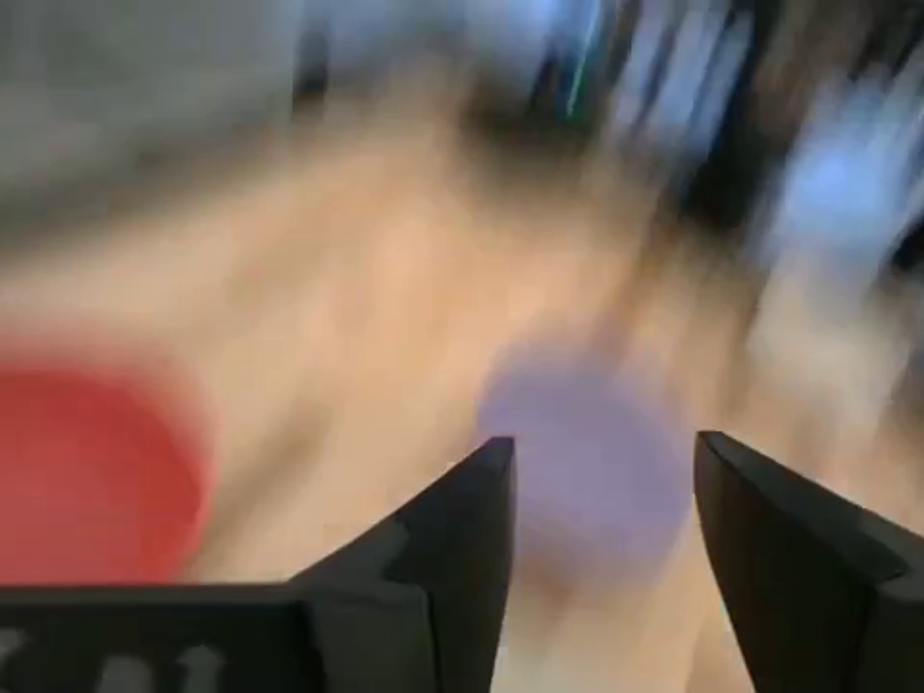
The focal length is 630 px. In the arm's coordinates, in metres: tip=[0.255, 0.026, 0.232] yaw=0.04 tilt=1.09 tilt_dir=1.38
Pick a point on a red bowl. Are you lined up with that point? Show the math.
Red bowl: pixel (49, 472)
Going straight down, the gripper lands: below the picture
Offset right in the picture ≈ -0.156 m
Offset up in the picture ≈ 0.084 m
Picture right, in the arm's axes = (cos(yaw), sin(yaw)) = (cos(0.04), sin(0.04)) = (0.999, 0.040)
Picture up, in the arm's axes = (-sin(yaw), cos(yaw)) = (-0.040, 0.999)
Move = offset right · picture right + offset up · picture up = -0.156 · (0.999, 0.040) + 0.084 · (-0.040, 0.999) = (-0.159, 0.078) m
New position = tip + move = (0.255, 0.026) + (-0.159, 0.078) = (0.096, 0.104) m
Distance to move = √((-0.159)² + 0.078²) = 0.177 m
Lined up (within 0.02 m)? 0.177 ≥ 0.02, so no
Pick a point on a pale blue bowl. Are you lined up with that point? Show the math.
Pale blue bowl: pixel (586, 462)
Going straight down, the gripper lands: below the picture
Offset right in the picture ≈ 0.099 m
Offset up in the picture ≈ 0.124 m
Picture right, in the arm's axes = (cos(yaw), sin(yaw)) = (cos(0.04), sin(0.04)) = (0.999, 0.040)
Picture up, in the arm's axes = (-sin(yaw), cos(yaw)) = (-0.040, 0.999)
Move = offset right · picture right + offset up · picture up = 0.099 · (0.999, 0.040) + 0.124 · (-0.040, 0.999) = (0.094, 0.128) m
New position = tip + move = (0.255, 0.026) + (0.094, 0.128) = (0.349, 0.154) m
Distance to move = √(0.094² + 0.128²) = 0.159 m
Lined up (within 0.02 m)? 0.159 ≥ 0.02, so no
